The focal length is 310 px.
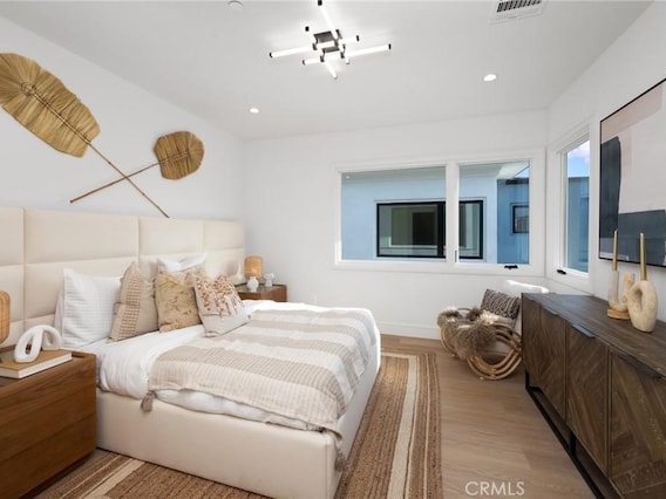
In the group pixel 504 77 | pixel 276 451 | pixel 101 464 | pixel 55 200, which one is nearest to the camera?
pixel 276 451

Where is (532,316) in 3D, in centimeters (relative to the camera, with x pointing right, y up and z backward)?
(148, -50, -234)

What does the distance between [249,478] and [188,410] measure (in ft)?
1.51

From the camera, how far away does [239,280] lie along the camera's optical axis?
3897mm

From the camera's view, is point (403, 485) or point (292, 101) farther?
point (292, 101)

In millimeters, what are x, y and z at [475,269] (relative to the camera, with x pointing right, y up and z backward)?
(1669, -243, -3688)

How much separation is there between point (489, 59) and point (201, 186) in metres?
3.07

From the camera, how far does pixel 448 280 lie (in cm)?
379

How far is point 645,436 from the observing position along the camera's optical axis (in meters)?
1.14

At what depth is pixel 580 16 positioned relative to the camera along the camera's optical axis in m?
1.97

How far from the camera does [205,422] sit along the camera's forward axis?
1.57 m

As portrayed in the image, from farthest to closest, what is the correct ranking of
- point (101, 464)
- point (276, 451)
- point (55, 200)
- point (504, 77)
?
1. point (504, 77)
2. point (55, 200)
3. point (101, 464)
4. point (276, 451)

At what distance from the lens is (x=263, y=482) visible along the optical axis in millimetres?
1493

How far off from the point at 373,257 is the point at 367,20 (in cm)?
278

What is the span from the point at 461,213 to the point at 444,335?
159 cm

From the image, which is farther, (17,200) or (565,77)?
(565,77)

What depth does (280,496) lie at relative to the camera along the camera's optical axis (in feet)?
4.82

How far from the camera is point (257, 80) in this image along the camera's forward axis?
2720mm

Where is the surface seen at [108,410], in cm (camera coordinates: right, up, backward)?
(-131, -94, -179)

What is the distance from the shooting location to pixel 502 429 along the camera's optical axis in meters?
2.08

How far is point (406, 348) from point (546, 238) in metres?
1.94

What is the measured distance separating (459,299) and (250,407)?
2934 millimetres

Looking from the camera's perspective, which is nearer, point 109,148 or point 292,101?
point 109,148
